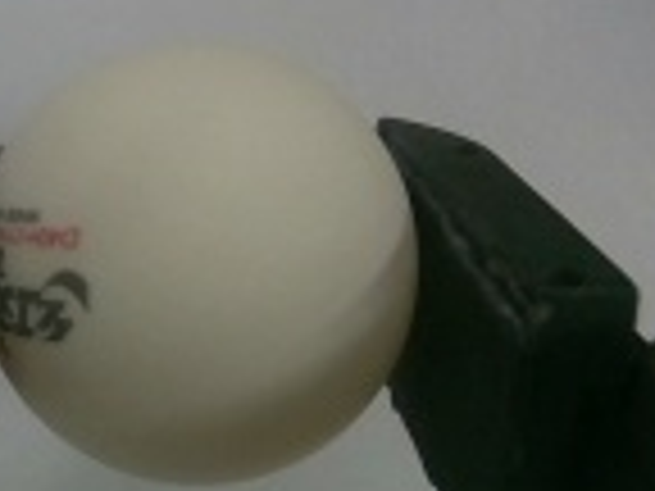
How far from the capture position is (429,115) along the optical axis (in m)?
0.254

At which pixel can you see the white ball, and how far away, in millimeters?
(197, 261), 69 millimeters

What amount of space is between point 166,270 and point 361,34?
0.198 m

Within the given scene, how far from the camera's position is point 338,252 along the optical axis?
73 mm

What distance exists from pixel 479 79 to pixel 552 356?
210 mm

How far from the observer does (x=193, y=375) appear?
0.234ft

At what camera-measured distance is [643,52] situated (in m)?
0.304

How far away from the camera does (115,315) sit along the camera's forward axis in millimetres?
70

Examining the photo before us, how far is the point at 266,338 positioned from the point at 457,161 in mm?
23

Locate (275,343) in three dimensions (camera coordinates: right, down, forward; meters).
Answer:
(-0.004, 0.007, 0.071)

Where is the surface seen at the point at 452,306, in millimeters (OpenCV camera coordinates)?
(8, 4, 74)

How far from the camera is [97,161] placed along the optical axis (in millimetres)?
70

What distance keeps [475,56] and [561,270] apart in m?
0.212

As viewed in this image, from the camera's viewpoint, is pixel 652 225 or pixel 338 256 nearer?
pixel 338 256

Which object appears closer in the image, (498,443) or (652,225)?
(498,443)

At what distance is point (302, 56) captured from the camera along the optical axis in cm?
24.5

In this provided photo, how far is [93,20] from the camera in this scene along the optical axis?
0.221 meters
